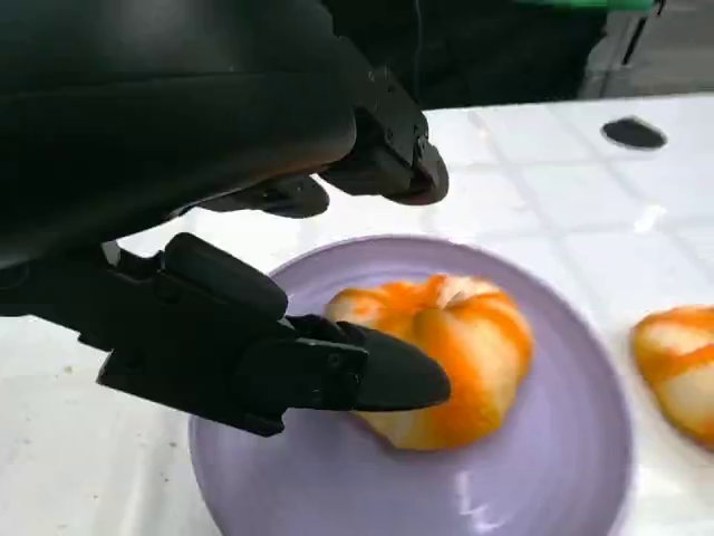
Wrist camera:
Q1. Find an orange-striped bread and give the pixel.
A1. (451, 356)

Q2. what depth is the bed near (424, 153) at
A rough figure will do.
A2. There isn't a bed in this view.

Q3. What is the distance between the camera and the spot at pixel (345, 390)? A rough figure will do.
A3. ~113 mm

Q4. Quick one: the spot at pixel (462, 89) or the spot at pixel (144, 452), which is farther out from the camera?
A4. the spot at pixel (462, 89)

